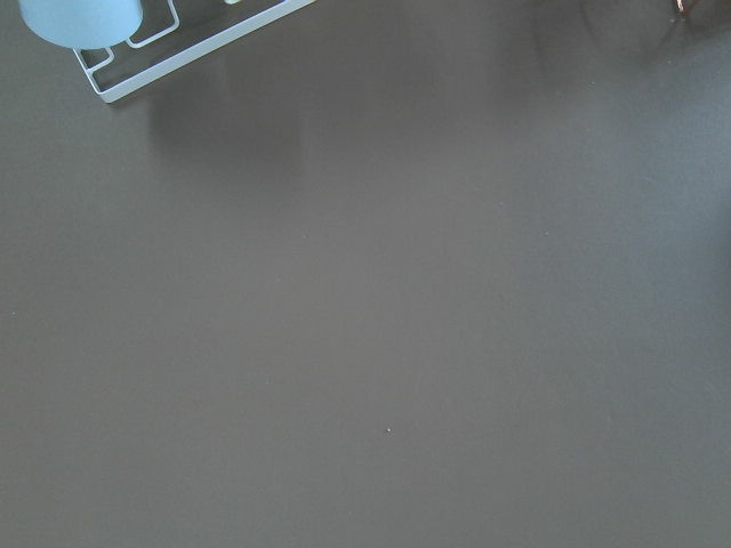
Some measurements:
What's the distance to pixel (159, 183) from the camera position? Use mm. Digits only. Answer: 425
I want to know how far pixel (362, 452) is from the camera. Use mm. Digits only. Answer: 382
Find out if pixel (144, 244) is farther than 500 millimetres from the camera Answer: no
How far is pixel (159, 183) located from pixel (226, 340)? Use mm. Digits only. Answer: 140
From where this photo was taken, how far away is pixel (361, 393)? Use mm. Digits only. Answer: 391
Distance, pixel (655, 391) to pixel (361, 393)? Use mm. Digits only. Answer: 216
